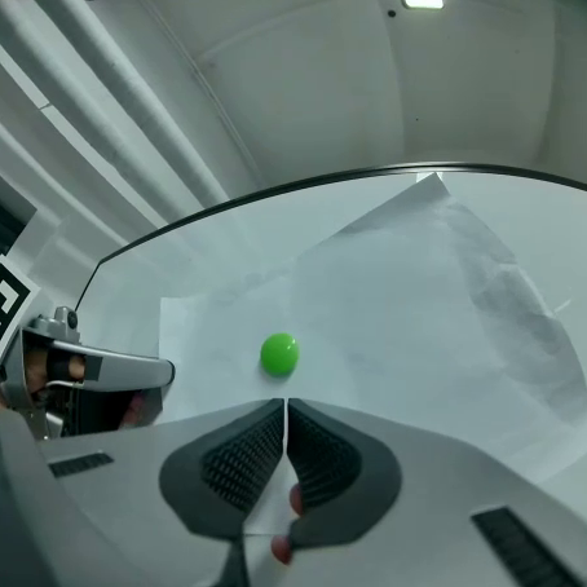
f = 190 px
[request] How wide does the hand have to open to take the magnet, in inches? Leave out the unit.
[reply] 1.1
[request] Give the depth of the paper relative to the camera. I need it in inches. Leave out the unit.
[reply] 4.6
[request] Along the viewing direction, how far away is the magnet, in inches? Leave out the unit.
[reply] 5.3
